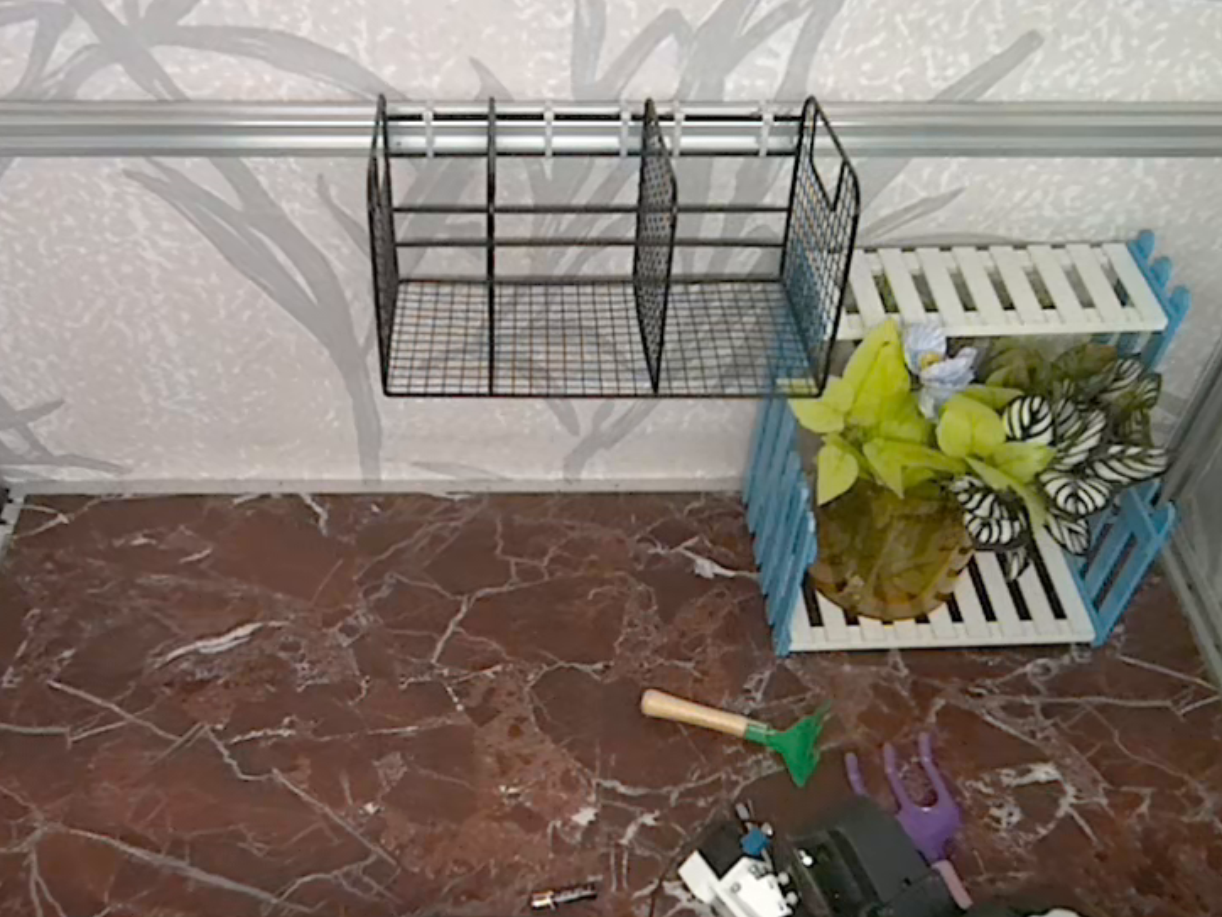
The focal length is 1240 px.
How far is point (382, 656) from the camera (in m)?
1.11
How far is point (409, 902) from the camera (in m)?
0.96
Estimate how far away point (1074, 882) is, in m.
0.97
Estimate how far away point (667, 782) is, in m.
1.03
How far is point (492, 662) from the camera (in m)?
1.10
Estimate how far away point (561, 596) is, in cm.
115.3
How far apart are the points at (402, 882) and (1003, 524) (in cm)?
52.1
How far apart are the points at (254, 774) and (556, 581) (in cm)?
32.9
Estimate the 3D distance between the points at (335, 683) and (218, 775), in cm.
12.8
